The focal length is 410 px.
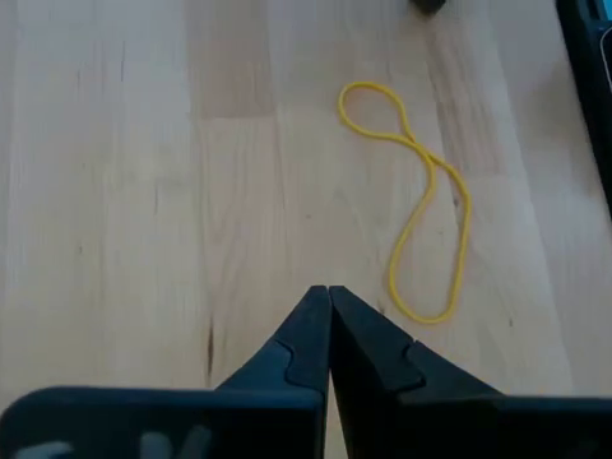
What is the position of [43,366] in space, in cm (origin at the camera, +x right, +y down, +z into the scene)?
(-12.4, 6.5, 18.5)

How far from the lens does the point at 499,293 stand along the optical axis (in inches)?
8.96

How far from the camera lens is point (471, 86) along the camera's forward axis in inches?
10.04

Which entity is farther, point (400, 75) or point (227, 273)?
point (400, 75)

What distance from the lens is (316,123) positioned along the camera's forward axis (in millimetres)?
234

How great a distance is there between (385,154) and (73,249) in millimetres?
173

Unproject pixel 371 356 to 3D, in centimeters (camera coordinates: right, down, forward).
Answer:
(1.1, 2.1, 6.9)

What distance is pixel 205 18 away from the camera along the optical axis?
0.784 feet

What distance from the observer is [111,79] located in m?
0.222

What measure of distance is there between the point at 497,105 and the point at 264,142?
0.142 metres

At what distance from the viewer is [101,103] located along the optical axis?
0.218m

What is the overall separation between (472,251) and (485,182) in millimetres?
42

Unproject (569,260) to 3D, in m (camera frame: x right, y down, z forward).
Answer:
(0.146, 0.017, 0.239)

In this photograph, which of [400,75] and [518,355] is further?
[400,75]

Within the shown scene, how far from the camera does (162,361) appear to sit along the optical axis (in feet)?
0.635

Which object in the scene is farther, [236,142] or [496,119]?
[496,119]

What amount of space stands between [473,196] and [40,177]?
0.234 meters

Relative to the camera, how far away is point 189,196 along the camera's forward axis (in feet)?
0.701

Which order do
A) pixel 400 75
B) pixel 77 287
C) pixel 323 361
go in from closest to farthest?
1. pixel 323 361
2. pixel 77 287
3. pixel 400 75

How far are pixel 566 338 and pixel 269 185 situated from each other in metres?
0.178

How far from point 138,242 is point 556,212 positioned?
9.12 inches

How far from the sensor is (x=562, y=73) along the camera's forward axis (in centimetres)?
26.7

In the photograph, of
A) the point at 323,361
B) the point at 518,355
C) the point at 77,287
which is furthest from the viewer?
the point at 518,355
